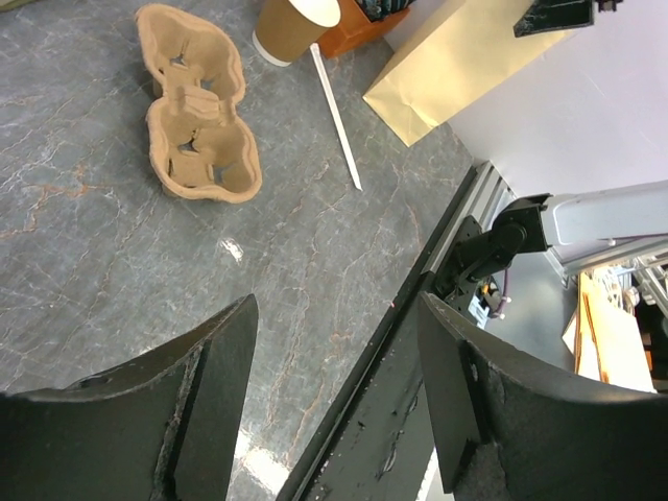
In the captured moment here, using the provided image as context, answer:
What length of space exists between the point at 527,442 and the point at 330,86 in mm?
602

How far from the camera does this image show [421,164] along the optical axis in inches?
26.70

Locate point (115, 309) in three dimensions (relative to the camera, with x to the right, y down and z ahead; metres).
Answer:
(-0.175, 0.045, 0.317)

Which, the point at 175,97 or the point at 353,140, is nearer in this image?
the point at 175,97

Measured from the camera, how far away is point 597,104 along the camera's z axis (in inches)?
27.64

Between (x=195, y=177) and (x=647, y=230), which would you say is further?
(x=647, y=230)

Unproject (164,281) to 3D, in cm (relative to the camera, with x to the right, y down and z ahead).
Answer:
(-15.0, 2.5, 34.9)

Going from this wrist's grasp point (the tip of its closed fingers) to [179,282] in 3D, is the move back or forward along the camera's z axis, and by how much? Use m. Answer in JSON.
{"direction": "forward", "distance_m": 0.207}

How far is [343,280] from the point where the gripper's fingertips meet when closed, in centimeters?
32.9

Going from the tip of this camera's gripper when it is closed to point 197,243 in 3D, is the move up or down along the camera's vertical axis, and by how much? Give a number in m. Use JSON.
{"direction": "up", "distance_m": 0.026}

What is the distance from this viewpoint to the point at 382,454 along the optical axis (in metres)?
0.422

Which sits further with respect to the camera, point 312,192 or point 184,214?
point 312,192

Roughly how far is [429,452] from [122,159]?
44.1 cm

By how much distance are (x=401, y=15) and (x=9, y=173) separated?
2.164 feet

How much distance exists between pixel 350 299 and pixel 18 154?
1.091 ft

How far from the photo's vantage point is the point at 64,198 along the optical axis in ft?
1.056

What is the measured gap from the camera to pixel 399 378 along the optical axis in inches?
18.72

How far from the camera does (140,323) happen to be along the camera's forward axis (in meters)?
0.325

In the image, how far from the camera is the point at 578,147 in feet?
2.490

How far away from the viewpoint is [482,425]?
8.1 cm

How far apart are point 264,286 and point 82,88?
0.243 m

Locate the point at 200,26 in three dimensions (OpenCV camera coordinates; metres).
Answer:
(-0.144, -0.233, 0.420)

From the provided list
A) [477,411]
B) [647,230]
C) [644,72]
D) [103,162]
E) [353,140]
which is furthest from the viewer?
[644,72]

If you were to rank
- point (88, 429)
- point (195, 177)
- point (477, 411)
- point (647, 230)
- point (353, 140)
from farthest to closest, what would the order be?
point (353, 140), point (647, 230), point (195, 177), point (477, 411), point (88, 429)

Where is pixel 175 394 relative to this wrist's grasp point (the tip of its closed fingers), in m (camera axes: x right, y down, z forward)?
(-0.029, 0.008, -0.073)

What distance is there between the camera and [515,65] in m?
0.529

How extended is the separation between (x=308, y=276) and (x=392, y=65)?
1.207ft
